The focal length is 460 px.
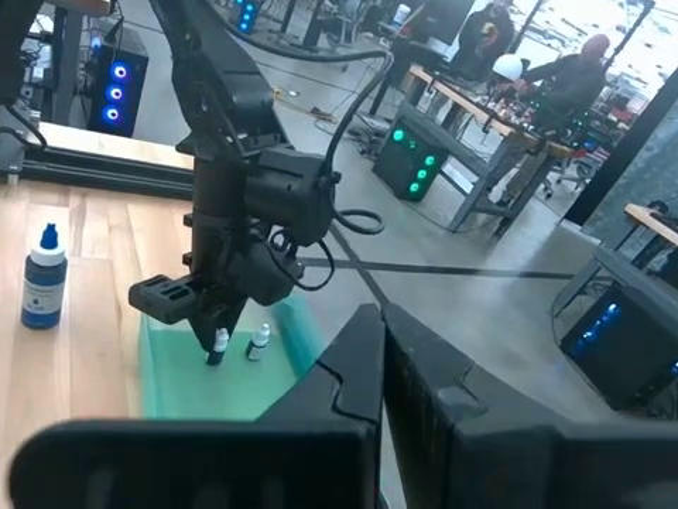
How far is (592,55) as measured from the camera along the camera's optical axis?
3495 millimetres

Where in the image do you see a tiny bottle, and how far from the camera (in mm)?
[218, 344], 485 mm

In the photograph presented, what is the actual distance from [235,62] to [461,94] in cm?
346.1

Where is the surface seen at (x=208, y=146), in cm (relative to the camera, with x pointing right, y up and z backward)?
(-11.1, 9.2, -38.5)

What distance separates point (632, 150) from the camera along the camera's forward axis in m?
4.36

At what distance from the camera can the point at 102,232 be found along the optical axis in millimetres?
602

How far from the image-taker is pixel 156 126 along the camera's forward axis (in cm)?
304.8

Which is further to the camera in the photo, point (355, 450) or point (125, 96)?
point (125, 96)

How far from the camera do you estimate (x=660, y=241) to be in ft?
9.32

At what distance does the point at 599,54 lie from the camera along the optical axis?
3483mm

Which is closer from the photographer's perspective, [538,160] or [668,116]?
[538,160]

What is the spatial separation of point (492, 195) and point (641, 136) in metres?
1.58

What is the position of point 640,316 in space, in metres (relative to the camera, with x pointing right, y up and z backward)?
(1.626, -0.331, -2.499)

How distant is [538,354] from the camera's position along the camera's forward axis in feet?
8.76

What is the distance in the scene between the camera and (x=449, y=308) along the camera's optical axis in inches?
105.61

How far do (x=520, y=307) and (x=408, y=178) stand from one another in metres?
1.41

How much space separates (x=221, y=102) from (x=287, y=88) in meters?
4.82

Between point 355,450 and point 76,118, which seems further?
point 76,118
